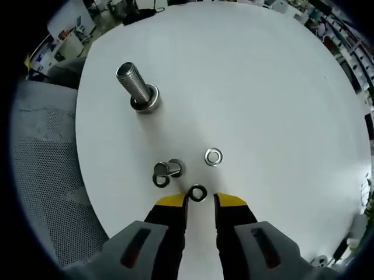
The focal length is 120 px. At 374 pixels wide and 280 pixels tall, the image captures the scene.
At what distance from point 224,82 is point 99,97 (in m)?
0.20

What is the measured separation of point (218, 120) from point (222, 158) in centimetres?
4.3

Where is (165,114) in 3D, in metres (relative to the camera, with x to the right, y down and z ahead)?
(-0.037, -0.030, 0.139)

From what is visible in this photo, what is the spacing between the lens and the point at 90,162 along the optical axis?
12.7 cm

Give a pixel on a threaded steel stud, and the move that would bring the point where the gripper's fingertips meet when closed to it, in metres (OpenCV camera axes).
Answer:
(139, 88), offset (-0.064, -0.105, -0.028)

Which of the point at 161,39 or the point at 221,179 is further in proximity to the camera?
the point at 161,39

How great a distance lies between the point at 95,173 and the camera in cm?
12.5

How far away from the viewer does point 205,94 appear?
144 millimetres

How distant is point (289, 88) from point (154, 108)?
0.21m

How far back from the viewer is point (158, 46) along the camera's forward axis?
16.7 centimetres

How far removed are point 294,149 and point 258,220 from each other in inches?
4.16

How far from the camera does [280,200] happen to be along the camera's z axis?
0.12 m

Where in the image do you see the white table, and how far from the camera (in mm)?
(263, 88), 148 mm

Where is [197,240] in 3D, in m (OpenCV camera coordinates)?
(0.001, 0.119, 0.110)

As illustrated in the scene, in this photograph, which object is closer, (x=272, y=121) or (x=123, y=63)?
(x=272, y=121)

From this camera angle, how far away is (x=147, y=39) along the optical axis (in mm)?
175

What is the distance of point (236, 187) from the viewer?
123mm

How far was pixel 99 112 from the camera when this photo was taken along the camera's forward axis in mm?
142

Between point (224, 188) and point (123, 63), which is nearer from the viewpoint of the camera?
point (224, 188)
